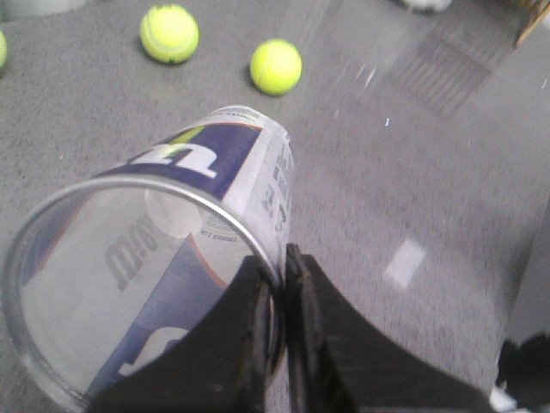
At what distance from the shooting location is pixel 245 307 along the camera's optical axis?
3.48 inches

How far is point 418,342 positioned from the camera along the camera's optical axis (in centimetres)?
39.9

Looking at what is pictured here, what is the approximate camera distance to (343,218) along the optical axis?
46.3cm

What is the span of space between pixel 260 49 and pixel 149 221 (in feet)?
1.26

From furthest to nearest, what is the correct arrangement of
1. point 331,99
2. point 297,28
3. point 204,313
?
point 297,28 > point 331,99 > point 204,313

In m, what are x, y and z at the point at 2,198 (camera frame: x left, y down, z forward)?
(0.223, 0.009, 0.346)

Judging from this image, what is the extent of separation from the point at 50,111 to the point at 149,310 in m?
0.33

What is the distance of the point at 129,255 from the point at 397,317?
0.31 metres

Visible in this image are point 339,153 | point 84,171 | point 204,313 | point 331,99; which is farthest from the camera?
point 331,99

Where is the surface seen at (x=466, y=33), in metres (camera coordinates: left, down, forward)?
(-0.419, -0.339, 0.935)

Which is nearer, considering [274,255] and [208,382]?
[208,382]

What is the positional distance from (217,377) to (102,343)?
106mm

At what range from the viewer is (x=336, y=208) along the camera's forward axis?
18.43 inches

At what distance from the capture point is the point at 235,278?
106 mm

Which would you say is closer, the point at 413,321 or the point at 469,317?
the point at 413,321

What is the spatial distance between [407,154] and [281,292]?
1.643ft

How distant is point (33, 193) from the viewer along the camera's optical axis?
14.11 inches

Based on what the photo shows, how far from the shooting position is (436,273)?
1.513 ft

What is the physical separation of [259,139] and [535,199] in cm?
58.6

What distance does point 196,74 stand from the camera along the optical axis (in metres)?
0.53

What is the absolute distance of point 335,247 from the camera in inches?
17.07

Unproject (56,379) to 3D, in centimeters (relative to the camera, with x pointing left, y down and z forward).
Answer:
(7.3, 6.4, 14.1)

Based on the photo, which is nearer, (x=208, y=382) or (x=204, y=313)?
(x=208, y=382)
